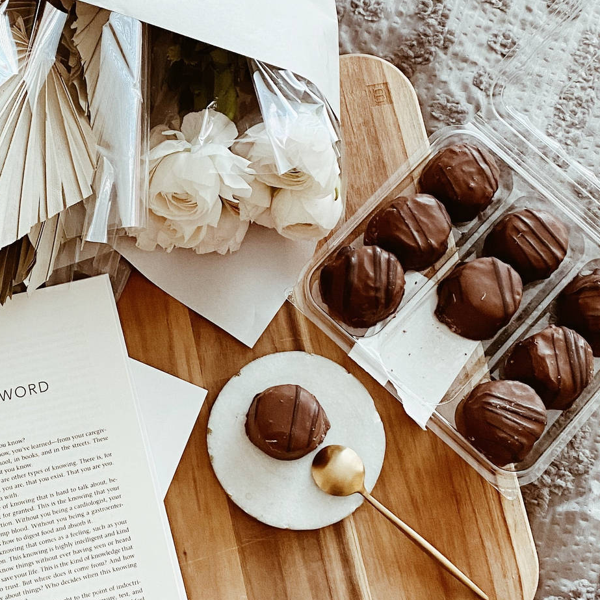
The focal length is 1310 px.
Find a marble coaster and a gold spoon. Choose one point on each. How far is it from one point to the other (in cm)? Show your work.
Marble coaster: pixel (293, 476), depth ~ 73.7 cm
Gold spoon: pixel (352, 482), depth ~ 72.8 cm
Offset across the image ~ 3.1 cm
Depth offset = 73.7 - 72.8 = 0.9 cm
Distance = sqrt(offset across the image**2 + depth offset**2) = sqrt(3.1**2 + 0.9**2) = 3.2 cm
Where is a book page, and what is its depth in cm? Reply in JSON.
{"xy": [30, 503], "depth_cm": 72.9}
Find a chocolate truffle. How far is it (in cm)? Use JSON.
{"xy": [552, 365], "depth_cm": 73.3}
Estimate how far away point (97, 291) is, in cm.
75.8
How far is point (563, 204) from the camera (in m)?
0.78
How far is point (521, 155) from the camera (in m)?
0.80
